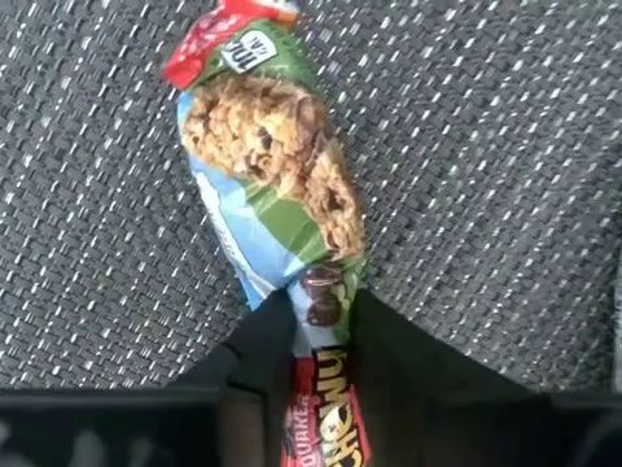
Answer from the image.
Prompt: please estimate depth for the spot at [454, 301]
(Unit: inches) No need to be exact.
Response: The spot at [454, 301] sits about 5 in away.

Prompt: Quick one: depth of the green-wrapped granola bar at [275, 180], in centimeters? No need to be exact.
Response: Around 9 cm.

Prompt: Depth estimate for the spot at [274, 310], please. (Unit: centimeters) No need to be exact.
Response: Maybe 9 cm.

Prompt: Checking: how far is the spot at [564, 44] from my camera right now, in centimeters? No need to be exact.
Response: Depth: 12 cm.

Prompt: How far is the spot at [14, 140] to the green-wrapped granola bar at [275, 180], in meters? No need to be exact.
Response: Close to 0.07 m.

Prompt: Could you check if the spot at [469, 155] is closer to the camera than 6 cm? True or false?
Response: false

